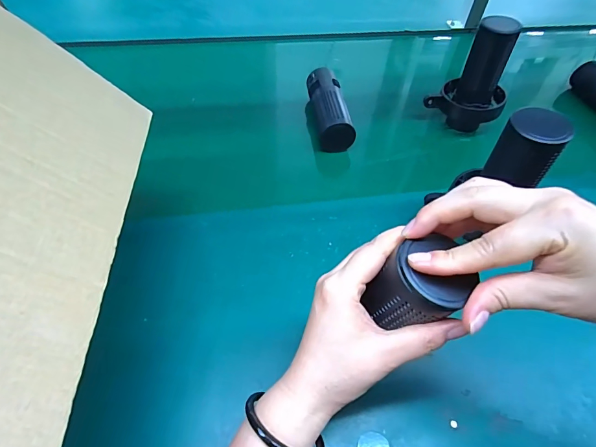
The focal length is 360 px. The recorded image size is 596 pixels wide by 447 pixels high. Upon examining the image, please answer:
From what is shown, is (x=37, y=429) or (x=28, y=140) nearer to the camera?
(x=37, y=429)

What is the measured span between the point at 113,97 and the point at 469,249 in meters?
0.302

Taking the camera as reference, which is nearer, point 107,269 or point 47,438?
point 47,438

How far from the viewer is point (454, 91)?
596 mm

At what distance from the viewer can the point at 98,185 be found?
0.254 metres

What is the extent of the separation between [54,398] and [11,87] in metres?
0.202

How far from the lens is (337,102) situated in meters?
0.555

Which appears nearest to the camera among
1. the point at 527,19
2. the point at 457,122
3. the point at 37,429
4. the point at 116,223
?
the point at 37,429

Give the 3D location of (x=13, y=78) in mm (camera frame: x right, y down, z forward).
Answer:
(-193, -98, 244)

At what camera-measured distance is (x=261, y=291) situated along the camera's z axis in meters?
0.397

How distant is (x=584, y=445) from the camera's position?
31.4 centimetres

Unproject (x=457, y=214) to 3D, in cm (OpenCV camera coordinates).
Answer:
(9.5, -0.5, 21.4)

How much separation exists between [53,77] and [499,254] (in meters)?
0.327

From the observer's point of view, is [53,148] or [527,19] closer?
[53,148]

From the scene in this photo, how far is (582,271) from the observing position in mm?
183

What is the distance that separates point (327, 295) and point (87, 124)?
0.221m

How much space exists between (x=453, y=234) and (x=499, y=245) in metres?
0.046

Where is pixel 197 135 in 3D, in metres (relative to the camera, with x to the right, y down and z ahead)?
(-0.167, -0.147, 0.601)

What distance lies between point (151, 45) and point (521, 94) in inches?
84.55

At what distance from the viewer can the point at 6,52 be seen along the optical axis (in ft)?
0.825

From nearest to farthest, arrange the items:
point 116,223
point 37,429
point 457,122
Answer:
point 37,429, point 116,223, point 457,122

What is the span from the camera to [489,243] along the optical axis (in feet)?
0.649

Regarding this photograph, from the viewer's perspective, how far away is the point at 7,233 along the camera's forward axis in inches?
7.56
